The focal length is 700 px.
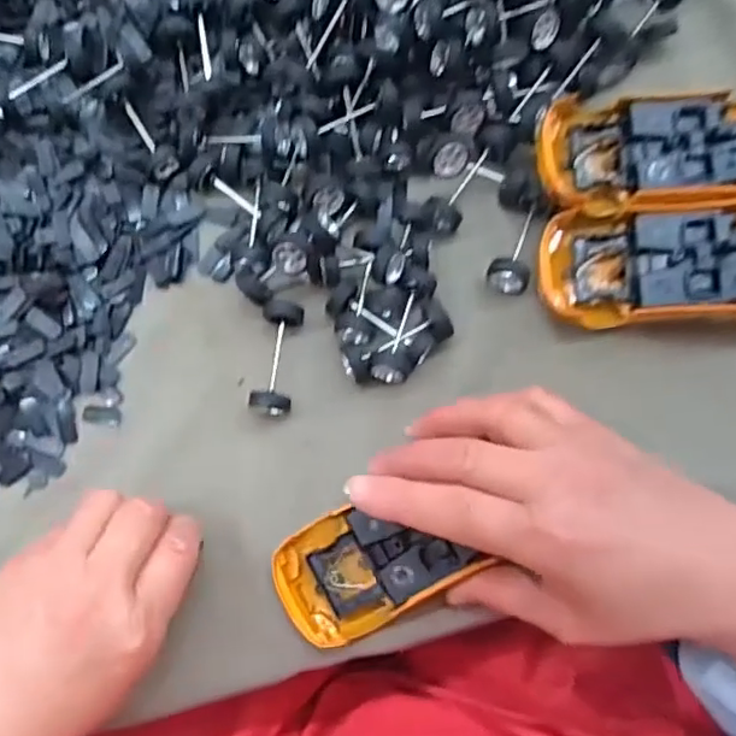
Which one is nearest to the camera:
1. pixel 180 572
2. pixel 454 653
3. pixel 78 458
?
pixel 180 572

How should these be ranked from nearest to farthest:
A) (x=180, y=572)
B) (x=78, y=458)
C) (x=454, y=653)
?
1. (x=180, y=572)
2. (x=78, y=458)
3. (x=454, y=653)

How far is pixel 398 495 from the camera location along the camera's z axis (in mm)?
268

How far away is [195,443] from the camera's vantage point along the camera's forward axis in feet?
1.09

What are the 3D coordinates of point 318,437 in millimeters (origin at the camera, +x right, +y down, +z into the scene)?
(-24, 34, 337)

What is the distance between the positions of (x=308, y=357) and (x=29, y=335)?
140 mm

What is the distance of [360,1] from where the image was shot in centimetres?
33.7

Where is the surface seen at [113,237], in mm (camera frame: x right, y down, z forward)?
(-128, -65, 347)

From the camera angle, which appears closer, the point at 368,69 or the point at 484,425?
the point at 484,425

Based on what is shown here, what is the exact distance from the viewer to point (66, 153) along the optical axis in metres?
0.36

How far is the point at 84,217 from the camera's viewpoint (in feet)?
1.15

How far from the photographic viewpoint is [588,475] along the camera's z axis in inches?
10.62

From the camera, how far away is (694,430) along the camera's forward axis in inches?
14.23

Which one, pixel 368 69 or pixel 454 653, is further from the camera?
pixel 454 653

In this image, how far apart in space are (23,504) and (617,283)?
30.4cm

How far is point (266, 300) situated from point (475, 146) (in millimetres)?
131

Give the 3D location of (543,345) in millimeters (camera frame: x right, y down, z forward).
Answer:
(85, -11, 351)

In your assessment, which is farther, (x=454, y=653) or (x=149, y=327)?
(x=454, y=653)

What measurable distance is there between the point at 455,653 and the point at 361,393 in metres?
0.18

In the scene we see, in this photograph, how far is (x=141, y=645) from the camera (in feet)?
0.84

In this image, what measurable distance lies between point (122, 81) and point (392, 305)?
0.18m

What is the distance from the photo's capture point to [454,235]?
36.3 cm

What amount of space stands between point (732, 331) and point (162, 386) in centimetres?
27.8
